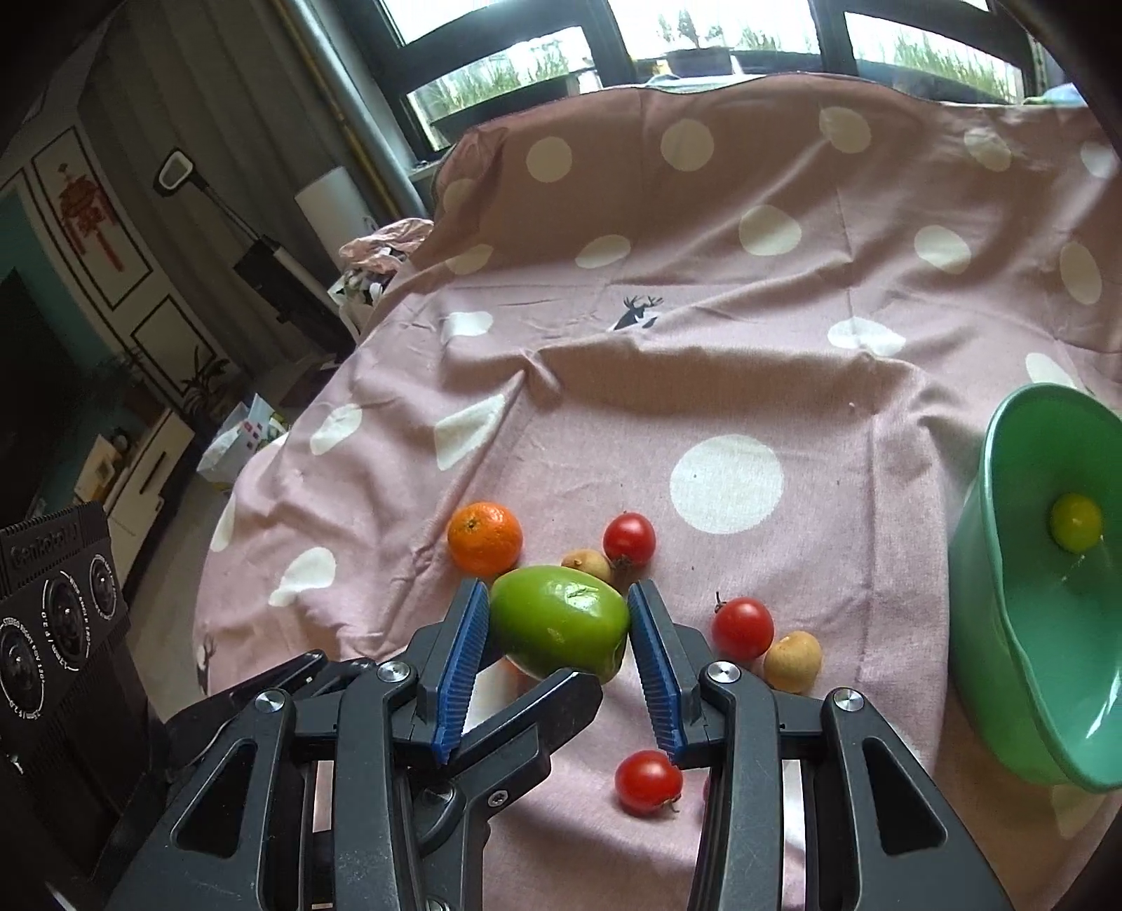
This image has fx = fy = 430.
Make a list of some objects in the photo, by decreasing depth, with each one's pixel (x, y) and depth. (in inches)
potted plant: [205, 389]; 64.1 in
white paper roll: [333, 204]; 33.1 in
red cherry tomato: [629, 539]; 8.6 in
small brown potato: [590, 561]; 8.5 in
red cherry tomato: [742, 631]; 6.6 in
small brown potato: [792, 664]; 5.9 in
red cherry tomato: [646, 782]; 5.5 in

